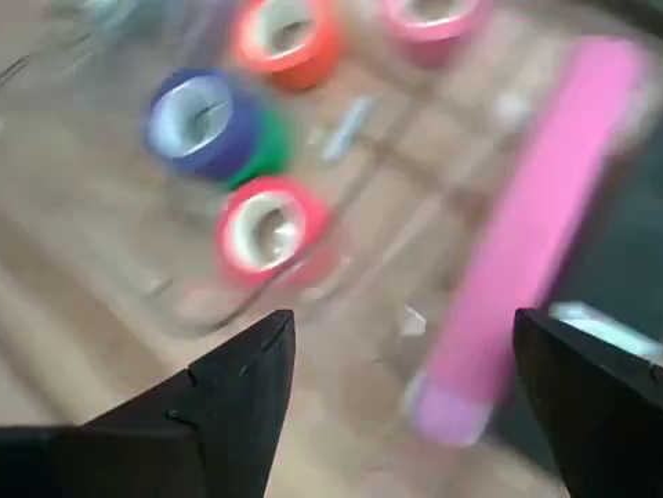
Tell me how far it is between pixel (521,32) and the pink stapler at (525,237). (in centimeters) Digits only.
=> 15.3
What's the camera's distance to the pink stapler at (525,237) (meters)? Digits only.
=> 0.170
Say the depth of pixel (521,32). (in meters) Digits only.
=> 0.254
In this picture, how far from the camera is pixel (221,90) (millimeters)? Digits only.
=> 252
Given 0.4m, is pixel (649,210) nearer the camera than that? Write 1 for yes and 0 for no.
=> 1
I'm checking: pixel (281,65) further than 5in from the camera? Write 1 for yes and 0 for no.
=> 1
